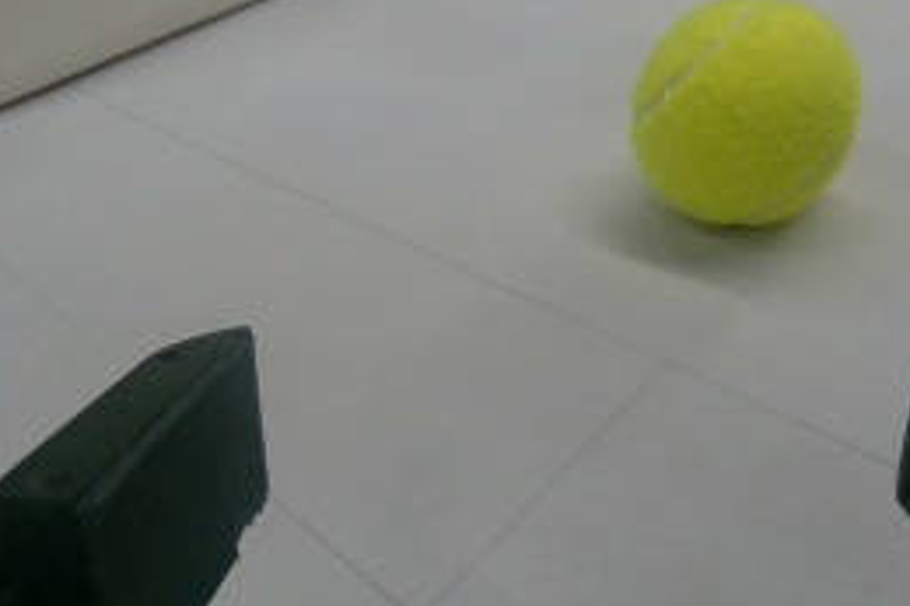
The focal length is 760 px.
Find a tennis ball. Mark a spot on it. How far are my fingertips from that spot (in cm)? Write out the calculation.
Where the fingertips would meet: pixel (570, 373), depth ≈ 11.2 cm
Tennis ball: pixel (750, 75), depth ≈ 20.3 cm
Ahead = object depth - fingertip depth = 20.3 - 11.2 = 9.1 cm
Right of the fingertips ≈ 5.6 cm
Down from the fingertips ≈ -7.4 cm
Total distance = √(ahead² + right² + down²) = √(9.1² + 5.6² + (-7.4)²) = 13.0 cm
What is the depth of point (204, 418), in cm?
7.9
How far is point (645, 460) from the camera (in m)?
0.180
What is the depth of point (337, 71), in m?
0.376
